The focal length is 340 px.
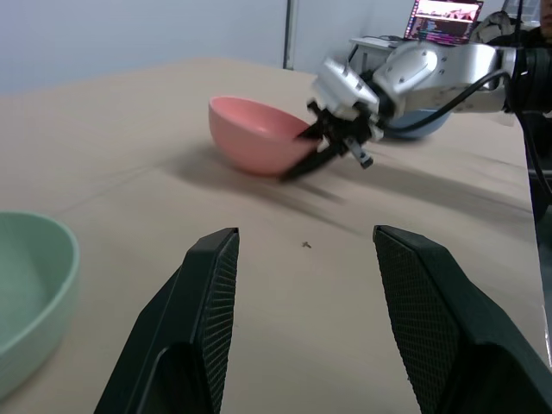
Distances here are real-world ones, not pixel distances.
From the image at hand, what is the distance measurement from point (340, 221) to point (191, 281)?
274 mm

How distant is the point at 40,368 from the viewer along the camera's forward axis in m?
0.192

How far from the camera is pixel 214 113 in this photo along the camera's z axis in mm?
357

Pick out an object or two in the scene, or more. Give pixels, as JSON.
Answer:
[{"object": "laptop screen", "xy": [443, 15]}]

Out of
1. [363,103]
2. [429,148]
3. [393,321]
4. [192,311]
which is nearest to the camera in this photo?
[192,311]

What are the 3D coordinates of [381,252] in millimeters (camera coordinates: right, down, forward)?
(30, 13, 98)

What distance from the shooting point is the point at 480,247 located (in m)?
0.316

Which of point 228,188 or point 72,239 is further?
point 228,188

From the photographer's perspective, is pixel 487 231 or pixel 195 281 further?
pixel 487 231

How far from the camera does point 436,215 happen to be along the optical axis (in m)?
0.354

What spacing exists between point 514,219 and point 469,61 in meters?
0.171

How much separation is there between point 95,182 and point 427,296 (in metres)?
0.385

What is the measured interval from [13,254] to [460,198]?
0.420m

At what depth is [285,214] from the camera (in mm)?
335

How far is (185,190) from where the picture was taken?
366mm

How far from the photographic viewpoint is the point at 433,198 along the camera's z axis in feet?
1.252

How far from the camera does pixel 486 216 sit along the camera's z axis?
1.174ft

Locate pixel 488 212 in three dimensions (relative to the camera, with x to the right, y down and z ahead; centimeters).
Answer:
(23.0, 0.4, 36.6)
